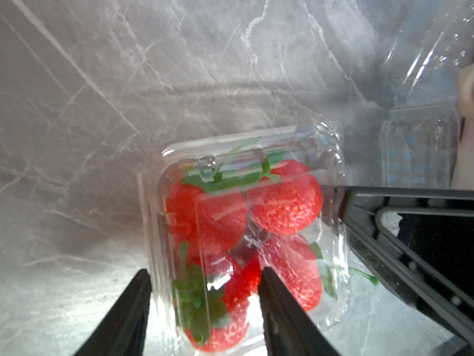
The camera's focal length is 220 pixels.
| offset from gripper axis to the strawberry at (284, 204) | Right: 36 millimetres / up: 21 millimetres. |
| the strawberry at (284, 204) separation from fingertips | 47 millimetres. |
